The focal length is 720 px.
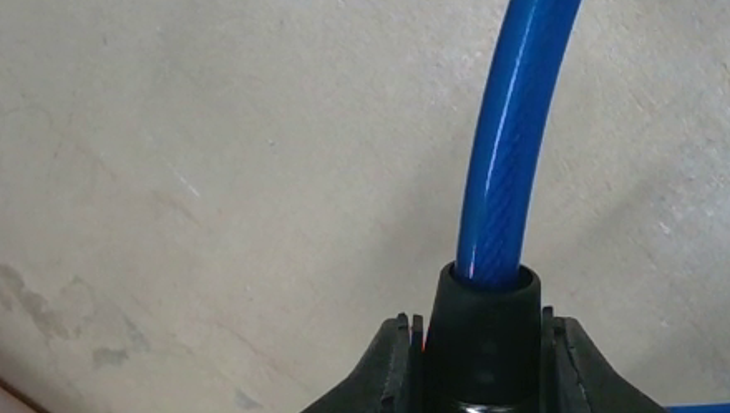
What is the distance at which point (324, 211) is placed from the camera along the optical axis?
12.10 inches

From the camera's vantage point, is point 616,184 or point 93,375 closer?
point 616,184

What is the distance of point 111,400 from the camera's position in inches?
19.63

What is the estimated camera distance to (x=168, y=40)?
11.44 inches

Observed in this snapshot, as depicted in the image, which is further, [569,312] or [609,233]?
[569,312]

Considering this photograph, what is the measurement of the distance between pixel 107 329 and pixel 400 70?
0.277 meters

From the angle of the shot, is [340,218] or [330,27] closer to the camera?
[330,27]

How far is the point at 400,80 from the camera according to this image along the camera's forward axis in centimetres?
25.2

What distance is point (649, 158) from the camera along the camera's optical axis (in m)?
0.224

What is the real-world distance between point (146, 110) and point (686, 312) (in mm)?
232

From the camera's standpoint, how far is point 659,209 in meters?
0.234

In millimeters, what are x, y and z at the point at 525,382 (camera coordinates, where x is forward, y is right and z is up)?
(134, 30, -33)

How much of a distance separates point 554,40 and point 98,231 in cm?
31.8

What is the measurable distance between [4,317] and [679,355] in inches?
16.09

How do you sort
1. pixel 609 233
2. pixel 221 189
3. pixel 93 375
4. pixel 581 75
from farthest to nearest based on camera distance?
pixel 93 375 → pixel 221 189 → pixel 609 233 → pixel 581 75

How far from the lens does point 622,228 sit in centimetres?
24.5

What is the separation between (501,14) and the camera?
220mm

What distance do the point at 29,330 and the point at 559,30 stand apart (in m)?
0.452

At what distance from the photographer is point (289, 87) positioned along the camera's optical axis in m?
0.276

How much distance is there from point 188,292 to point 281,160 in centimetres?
12.0

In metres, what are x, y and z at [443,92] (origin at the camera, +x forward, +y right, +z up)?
(0.246, 0.028, 0.039)

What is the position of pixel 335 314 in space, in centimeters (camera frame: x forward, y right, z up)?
(34.5, -1.2, -5.0)

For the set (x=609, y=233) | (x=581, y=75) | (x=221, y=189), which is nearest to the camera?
(x=581, y=75)
